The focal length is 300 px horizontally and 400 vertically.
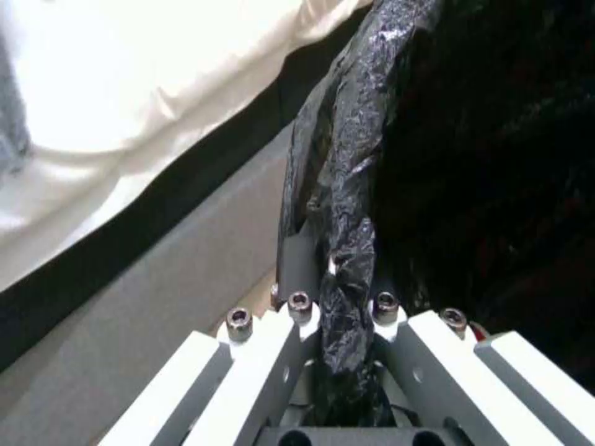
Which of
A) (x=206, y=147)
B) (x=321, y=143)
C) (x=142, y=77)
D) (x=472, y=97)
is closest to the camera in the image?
(x=321, y=143)

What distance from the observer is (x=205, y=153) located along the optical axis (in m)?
0.476

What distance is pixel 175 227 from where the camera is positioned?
465 mm

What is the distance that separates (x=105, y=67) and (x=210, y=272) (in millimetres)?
300

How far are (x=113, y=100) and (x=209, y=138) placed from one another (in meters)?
0.177

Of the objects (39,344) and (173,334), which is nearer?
(39,344)

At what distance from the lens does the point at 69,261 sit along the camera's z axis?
0.362 metres

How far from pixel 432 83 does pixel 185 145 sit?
34.1 centimetres

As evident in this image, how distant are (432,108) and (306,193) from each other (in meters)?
0.077

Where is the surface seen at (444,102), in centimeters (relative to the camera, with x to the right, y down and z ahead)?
(7.5, -4.8, 15.6)

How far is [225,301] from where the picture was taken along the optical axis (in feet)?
1.923

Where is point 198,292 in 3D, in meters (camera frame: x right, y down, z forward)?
(-0.176, 0.086, 0.527)

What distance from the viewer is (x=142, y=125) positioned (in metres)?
0.333

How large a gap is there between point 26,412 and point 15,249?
0.673 ft

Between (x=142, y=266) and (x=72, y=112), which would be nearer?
(x=72, y=112)

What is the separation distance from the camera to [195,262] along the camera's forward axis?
0.504 metres

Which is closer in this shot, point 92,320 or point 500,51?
point 500,51

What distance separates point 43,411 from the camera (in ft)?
1.286

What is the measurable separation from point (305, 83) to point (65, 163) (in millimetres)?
477

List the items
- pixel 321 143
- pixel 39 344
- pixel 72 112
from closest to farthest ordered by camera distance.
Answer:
pixel 321 143 < pixel 72 112 < pixel 39 344

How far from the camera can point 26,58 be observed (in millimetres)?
253

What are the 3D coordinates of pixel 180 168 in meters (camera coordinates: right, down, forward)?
(-0.175, -0.064, 0.444)

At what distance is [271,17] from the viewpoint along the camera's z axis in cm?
43.3
